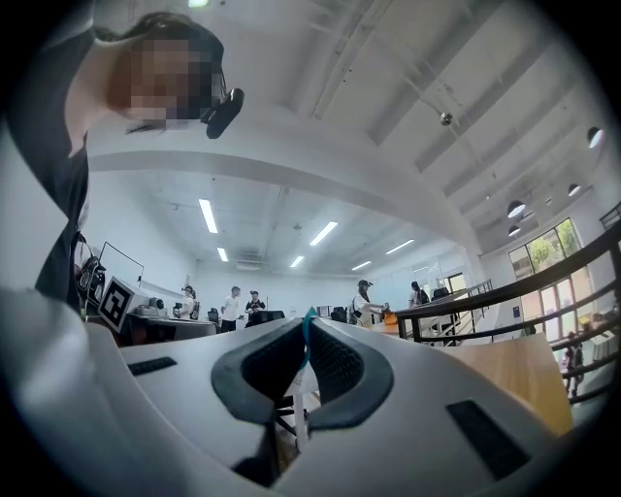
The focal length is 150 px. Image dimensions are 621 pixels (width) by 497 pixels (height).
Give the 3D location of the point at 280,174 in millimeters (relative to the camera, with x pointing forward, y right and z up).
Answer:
(1162, -249, 616)

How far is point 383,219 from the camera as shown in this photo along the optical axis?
14.982 ft

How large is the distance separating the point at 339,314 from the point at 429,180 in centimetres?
455.9

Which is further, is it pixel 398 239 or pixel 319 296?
pixel 319 296

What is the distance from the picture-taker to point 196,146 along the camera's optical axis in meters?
0.872

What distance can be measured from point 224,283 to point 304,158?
20.125ft

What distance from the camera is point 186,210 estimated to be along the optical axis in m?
3.150

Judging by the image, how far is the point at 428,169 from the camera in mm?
2684

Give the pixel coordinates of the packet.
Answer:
[306, 342]

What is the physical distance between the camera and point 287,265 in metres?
6.747

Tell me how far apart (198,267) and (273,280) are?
335.0cm

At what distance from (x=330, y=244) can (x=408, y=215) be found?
4.096m

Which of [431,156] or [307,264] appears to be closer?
[431,156]

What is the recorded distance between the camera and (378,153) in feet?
7.157

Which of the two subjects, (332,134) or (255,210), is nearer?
(332,134)

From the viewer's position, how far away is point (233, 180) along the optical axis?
2.658m

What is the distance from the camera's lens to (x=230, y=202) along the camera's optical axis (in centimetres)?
319.8

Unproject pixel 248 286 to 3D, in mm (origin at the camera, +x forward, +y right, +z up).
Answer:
(5963, -2645, -1718)
